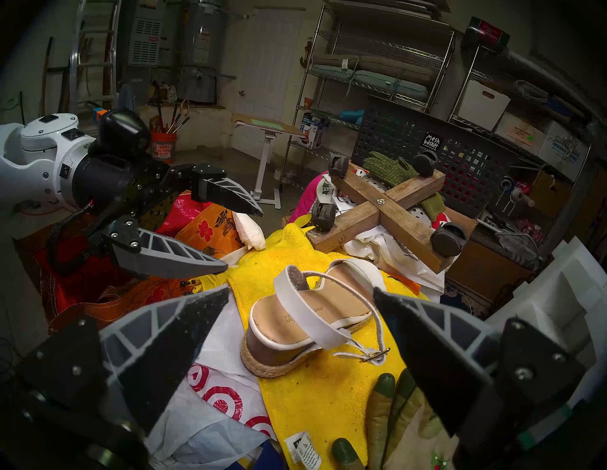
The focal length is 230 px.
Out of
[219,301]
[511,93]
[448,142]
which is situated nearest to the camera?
[219,301]

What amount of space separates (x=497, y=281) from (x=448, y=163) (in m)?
1.335

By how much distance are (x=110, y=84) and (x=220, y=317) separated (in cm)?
279.2

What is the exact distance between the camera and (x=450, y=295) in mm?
1625

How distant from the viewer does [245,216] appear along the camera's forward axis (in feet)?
1.455

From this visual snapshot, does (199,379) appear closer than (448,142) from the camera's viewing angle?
Yes

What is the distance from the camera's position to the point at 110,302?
20.8 centimetres

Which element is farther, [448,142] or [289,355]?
[448,142]

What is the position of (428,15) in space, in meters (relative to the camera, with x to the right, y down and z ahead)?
(1.005, -1.673, 1.405)

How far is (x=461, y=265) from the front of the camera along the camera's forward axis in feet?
5.001

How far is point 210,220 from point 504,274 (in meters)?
1.864

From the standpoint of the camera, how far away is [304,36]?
2288mm

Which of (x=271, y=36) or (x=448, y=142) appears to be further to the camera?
(x=271, y=36)

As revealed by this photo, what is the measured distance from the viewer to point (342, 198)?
0.553 meters

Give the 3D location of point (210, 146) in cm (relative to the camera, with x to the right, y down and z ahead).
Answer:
(-126.3, -116.8, 316.6)

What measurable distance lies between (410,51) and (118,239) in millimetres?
2415

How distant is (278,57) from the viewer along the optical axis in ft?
8.290

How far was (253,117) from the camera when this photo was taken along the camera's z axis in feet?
6.974

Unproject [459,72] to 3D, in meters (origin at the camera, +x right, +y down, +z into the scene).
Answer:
(1.399, -1.378, 1.705)

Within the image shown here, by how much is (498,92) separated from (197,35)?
3.128 meters

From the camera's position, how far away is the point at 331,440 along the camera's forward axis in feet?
0.633

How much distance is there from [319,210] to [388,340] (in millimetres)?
233

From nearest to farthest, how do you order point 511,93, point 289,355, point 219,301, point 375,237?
point 219,301 < point 289,355 < point 375,237 < point 511,93
